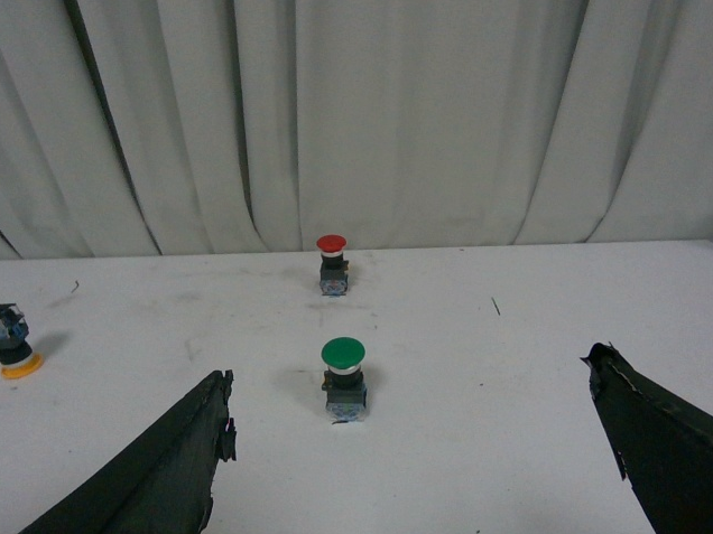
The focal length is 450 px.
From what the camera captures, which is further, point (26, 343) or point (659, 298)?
point (659, 298)

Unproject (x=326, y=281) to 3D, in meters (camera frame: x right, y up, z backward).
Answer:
(-0.039, -0.019, -0.585)

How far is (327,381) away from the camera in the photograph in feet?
1.296

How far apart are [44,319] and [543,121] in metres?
0.698

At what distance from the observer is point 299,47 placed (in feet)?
1.711

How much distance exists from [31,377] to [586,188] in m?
0.735

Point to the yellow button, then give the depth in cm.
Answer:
[14,344], 46.2 cm

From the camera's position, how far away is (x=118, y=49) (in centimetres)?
53.0

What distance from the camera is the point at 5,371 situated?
0.475 m

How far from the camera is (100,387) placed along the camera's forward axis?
1.514 feet

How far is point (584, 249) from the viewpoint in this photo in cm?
68.7

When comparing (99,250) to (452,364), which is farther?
(99,250)

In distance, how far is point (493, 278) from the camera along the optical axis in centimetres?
62.4

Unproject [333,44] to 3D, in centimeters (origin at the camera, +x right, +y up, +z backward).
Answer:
(-2.7, 26.1, -52.3)

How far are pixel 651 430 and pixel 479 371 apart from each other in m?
0.399

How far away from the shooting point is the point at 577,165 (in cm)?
60.7

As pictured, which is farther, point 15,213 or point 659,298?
point 15,213

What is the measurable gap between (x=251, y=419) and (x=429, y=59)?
45.1 centimetres
